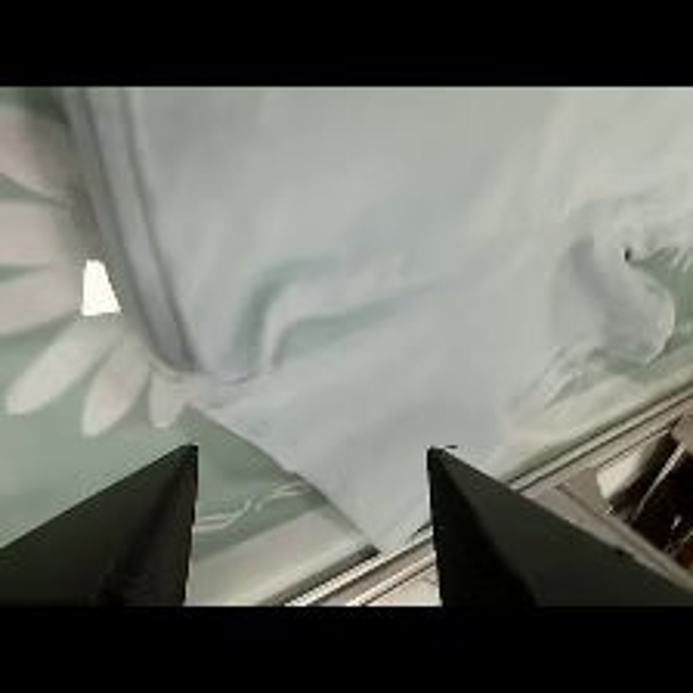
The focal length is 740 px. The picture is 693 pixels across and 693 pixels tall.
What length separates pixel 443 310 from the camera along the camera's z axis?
26.8 cm

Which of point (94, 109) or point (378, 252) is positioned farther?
point (378, 252)

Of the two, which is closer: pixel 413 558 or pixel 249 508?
pixel 249 508

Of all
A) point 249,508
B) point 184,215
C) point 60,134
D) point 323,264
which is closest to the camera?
point 60,134

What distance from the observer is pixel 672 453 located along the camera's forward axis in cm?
62.5

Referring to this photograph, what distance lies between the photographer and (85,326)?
0.170 meters

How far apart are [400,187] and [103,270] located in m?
0.092

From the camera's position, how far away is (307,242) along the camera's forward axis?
20.3cm

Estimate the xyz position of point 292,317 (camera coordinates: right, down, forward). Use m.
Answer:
(-0.009, -0.012, 0.214)

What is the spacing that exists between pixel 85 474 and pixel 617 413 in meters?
0.379

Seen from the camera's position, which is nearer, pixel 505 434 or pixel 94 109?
pixel 94 109

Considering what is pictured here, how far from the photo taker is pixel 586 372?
0.400 metres

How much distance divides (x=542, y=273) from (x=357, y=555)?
0.151 m

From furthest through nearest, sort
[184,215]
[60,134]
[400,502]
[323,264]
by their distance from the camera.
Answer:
1. [400,502]
2. [323,264]
3. [184,215]
4. [60,134]

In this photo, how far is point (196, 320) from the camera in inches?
7.41

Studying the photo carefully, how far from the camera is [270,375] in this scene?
22.2cm

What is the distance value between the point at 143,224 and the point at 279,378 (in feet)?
0.251

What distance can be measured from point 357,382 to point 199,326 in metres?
0.081

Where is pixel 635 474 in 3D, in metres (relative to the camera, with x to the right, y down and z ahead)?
(0.252, 0.094, 0.599)

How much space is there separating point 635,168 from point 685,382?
0.293m

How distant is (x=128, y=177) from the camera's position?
0.156 m

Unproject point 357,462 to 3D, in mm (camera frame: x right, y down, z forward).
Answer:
(13, 41, 289)

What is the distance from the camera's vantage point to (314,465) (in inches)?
10.61
